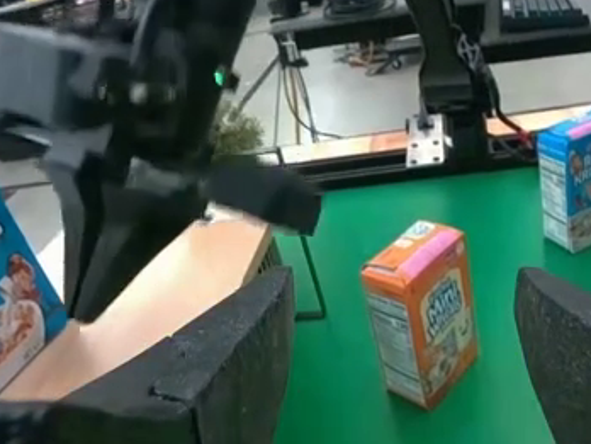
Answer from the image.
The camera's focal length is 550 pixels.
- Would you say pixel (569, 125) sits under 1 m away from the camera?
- Yep.
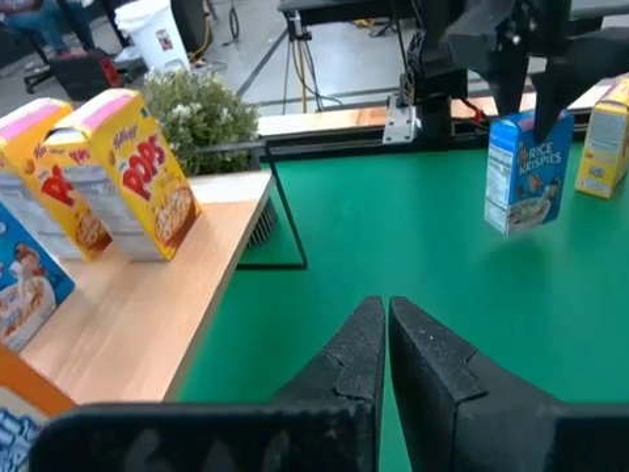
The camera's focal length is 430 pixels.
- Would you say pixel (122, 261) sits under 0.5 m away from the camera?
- Yep.
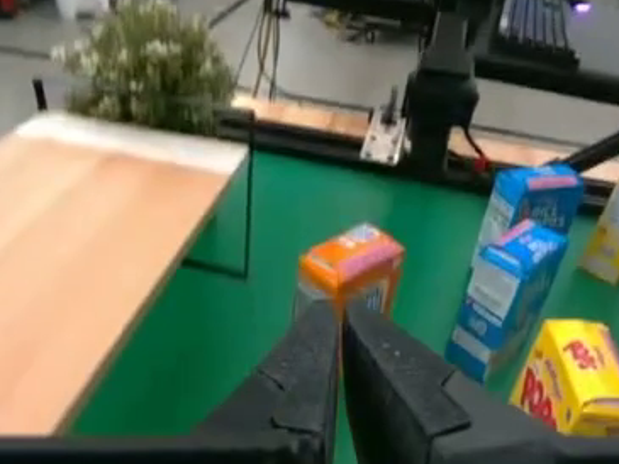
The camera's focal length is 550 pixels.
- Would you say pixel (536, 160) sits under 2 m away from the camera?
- Yep.
